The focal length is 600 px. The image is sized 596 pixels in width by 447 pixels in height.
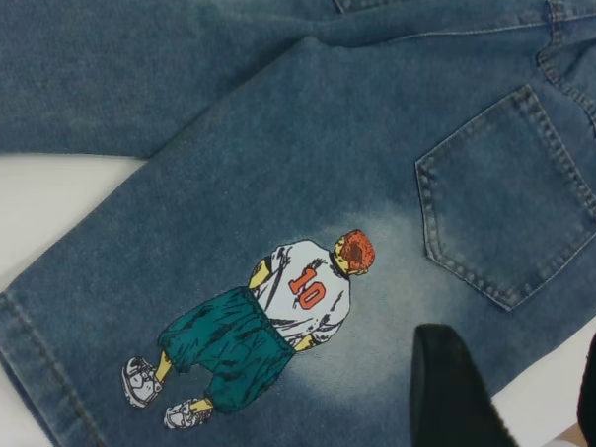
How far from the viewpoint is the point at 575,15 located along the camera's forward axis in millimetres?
467

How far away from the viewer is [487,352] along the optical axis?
40.7cm

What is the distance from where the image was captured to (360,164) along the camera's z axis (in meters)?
0.396

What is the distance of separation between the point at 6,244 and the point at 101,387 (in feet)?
0.303

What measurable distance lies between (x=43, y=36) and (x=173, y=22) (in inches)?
2.97

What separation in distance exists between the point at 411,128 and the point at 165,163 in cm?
17.0

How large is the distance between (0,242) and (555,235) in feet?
1.191

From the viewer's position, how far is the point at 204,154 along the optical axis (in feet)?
1.181

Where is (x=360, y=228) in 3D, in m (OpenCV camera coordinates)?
(0.040, 0.003, 0.386)

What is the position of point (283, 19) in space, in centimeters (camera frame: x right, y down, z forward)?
(-0.9, -13.5, 40.3)

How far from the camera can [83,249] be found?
335mm

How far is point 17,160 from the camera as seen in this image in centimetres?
33.8

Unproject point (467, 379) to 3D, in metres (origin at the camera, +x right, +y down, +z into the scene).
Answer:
(0.028, 0.026, 0.099)

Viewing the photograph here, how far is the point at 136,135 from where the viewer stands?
35.6cm

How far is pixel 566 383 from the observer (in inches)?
16.83

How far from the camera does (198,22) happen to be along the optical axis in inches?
15.14

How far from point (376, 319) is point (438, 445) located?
0.304 meters

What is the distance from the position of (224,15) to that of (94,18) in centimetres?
8.0
